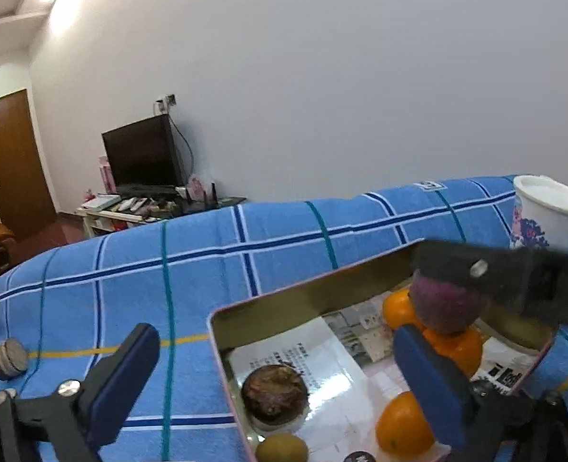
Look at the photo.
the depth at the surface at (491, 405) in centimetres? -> roughly 5.3 cm
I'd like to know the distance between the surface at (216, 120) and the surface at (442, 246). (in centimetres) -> roughly 154.3 cm
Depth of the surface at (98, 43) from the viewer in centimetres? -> roughly 163.4 cm
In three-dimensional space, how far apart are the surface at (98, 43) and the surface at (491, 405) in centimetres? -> roughly 271.6 cm
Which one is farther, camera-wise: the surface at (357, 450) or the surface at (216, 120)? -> the surface at (216, 120)
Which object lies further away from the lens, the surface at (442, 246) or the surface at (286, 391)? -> the surface at (286, 391)
